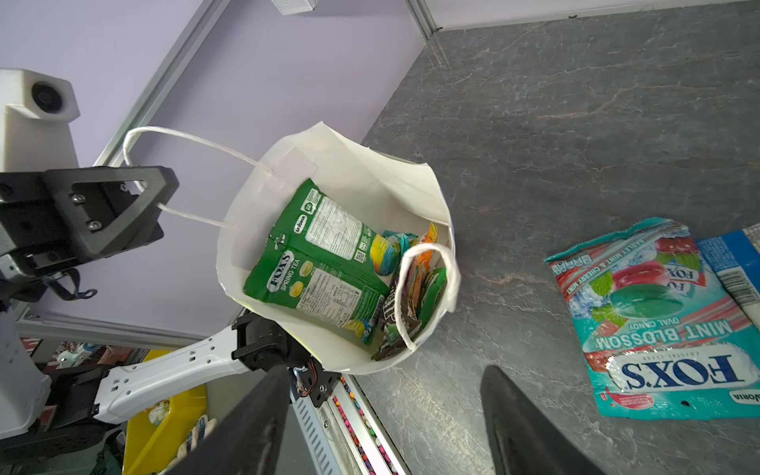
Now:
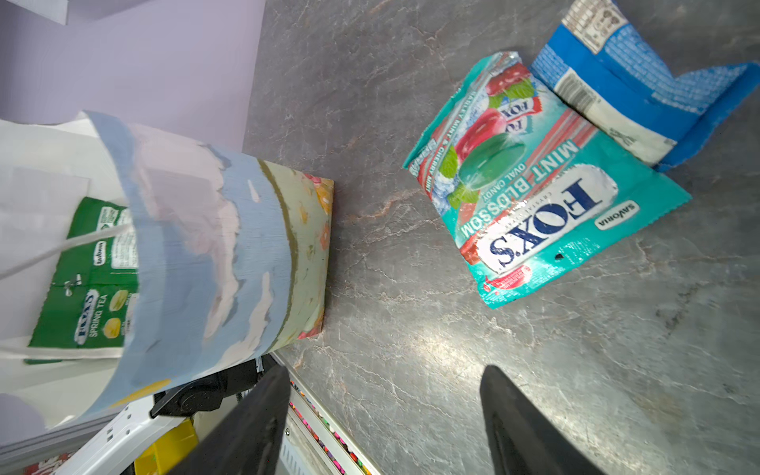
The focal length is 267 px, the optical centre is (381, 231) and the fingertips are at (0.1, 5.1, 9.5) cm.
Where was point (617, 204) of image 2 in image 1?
[754, 389]
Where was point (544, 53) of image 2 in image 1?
[716, 242]
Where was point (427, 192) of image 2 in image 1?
[564, 292]
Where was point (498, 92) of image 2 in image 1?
[667, 253]
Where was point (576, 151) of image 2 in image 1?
[730, 331]
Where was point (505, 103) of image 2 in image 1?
[672, 264]
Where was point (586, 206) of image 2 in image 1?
[728, 378]
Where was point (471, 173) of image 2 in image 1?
[623, 301]
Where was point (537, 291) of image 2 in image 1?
[650, 420]
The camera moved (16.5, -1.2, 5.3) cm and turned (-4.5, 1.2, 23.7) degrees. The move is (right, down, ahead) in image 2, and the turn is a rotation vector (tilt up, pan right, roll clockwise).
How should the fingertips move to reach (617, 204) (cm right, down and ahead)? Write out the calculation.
Same point in image 1: (754, 389)
Lens distortion: small
Without the rotation = (754, 389) rotated by (4.5, -1.2, -23.7) degrees = (757, 207)
Disparity in x = 757 - 617 = 140 px
Pixels from centre = 757 - 381 = 376 px
Depth = (focal length * move right - pixels from centre * move ahead) / disparity = (267 * 16.5 - 376 * 5.3) / 140 = (4405.5 - 1992.8) / 140 = 2412.7 / 140 = 17.2 cm
Right of the camera = (x - centre x) * depth / focal length = (617 - 381) * 17.2 / 267 = 15.2 cm
Down from the camera = (y - centre y) * depth / focal length = (204 - 231) * 17.2 / 267 = -1.7 cm
Offset = (right, down, depth) - fingertips = (15.2, -1.7, 17.2) - (0.1, 5.1, 9.5) = (15.1, -6.8, 7.7) cm
Would closing now pinch that exact spot? no
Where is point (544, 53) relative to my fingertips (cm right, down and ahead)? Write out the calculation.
Same point in image 1: (716, 242)
Lens distortion: small
Without the rotation = (716, 242) rotated by (4.5, -1.2, -23.7) degrees = (681, 88)
Disparity in x = 681 - 544 = 137 px
Pixels from centre = 681 - 381 = 300 px
Depth = (focal length * move right - pixels from centre * move ahead) / disparity = (267 * 16.5 - 300 * 5.3) / 137 = (4405.5 - 1590) / 137 = 2815.5 / 137 = 20.6 cm
Right of the camera ≈ 12.6 cm
Down from the camera ≈ -12.8 cm
Offset = (right, down, depth) - fingertips = (12.6, -12.8, 20.6) - (0.1, 5.1, 9.5) = (12.5, -17.9, 11.1) cm
Would closing now pinch that exact spot? no
